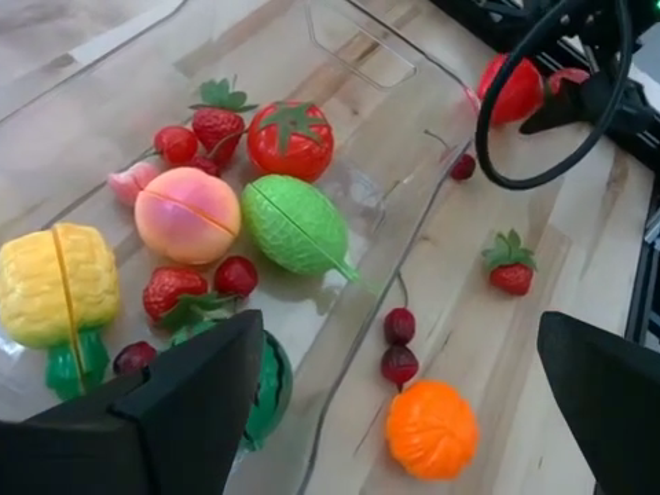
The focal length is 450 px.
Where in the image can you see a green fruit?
[297,223]

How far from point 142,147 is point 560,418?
13.02 inches

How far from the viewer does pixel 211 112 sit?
28.4cm

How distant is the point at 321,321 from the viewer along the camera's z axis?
27.4cm

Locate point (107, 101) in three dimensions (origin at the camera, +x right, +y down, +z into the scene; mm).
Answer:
(-144, -95, 300)

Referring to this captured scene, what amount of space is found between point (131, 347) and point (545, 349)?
0.618 ft

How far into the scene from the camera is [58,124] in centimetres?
28.2

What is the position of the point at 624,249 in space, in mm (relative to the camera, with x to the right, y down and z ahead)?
(274, 2, 391)

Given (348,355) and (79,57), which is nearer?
(348,355)

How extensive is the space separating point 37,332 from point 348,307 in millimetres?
162

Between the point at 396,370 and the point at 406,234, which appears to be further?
the point at 406,234

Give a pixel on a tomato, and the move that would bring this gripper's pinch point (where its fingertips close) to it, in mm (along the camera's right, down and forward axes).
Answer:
(289, 139), offset (-42, -84, 159)

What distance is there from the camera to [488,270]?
32.8cm

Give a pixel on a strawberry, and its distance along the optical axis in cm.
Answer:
(510, 264), 31.0 cm

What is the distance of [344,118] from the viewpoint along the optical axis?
35.7 cm

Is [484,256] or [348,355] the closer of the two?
[348,355]

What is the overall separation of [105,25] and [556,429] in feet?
1.38

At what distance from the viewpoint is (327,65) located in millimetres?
379

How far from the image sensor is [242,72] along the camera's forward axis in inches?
13.63

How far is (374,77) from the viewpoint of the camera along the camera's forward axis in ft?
1.28
